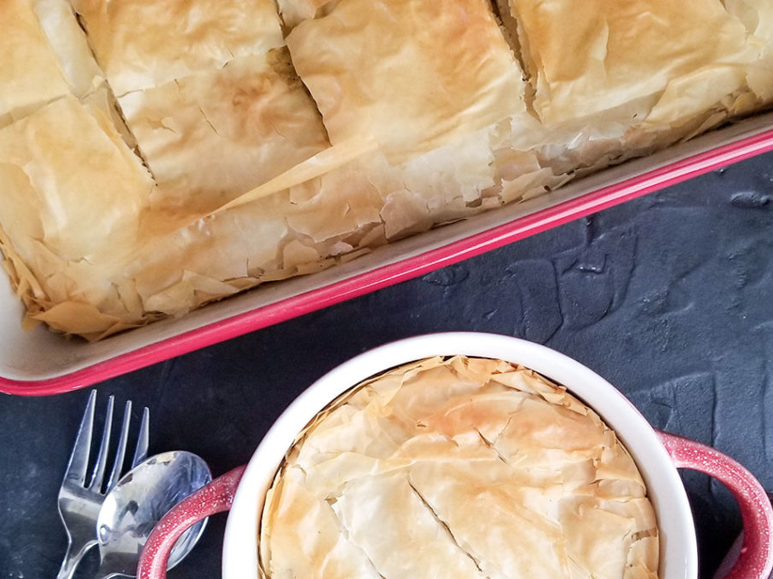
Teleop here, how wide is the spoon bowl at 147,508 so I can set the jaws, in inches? Somewhere near 1.6 inches.
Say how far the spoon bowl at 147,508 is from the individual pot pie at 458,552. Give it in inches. Straight line: 5.5 inches.
